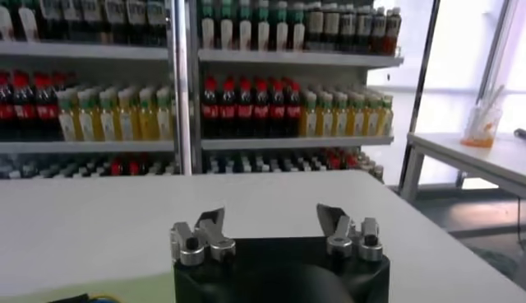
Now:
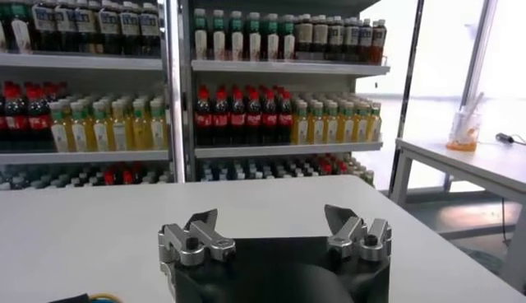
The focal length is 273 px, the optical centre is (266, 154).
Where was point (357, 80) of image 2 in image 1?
[369, 72]
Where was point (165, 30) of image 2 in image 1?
[172, 18]
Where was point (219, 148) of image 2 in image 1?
[226, 140]
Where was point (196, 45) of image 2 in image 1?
[203, 34]
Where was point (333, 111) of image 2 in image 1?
[343, 104]
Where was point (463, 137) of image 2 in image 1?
[480, 133]
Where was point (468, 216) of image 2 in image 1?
[481, 215]
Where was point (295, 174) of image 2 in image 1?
[302, 168]
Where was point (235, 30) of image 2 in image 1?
[243, 19]
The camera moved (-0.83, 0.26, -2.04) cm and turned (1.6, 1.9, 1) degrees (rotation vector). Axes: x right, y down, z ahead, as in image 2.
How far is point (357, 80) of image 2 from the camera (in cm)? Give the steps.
In image 1: (369, 72)
Lens distortion: small
With the camera's turn undone = (369, 72) rotated by (-1.6, -1.9, -1) degrees = (357, 79)
Shift in y = 79 - 80 = -1 px, too small to triangulate
Estimated depth ≈ 156.9 cm
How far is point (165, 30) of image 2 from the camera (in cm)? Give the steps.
In image 1: (172, 18)
Lens distortion: small
With the camera's turn undone = (172, 18) rotated by (-1.6, -1.9, -1) degrees = (161, 28)
Shift in x = 161 - 165 = -4 px, too small to triangulate
Estimated depth ≈ 90.8 cm
